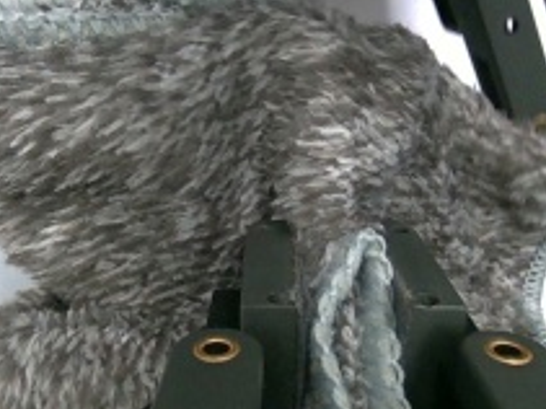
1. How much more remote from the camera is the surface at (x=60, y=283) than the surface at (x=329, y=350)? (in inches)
about 0.8 inches
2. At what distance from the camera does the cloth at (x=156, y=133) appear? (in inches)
about 3.7 inches
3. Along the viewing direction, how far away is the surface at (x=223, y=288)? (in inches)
about 3.9 inches
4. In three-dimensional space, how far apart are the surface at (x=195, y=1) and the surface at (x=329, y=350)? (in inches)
about 2.4 inches
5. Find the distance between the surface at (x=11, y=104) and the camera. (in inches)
about 3.5 inches
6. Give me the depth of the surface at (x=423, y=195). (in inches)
about 3.9 inches
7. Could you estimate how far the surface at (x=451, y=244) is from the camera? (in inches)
about 3.9 inches
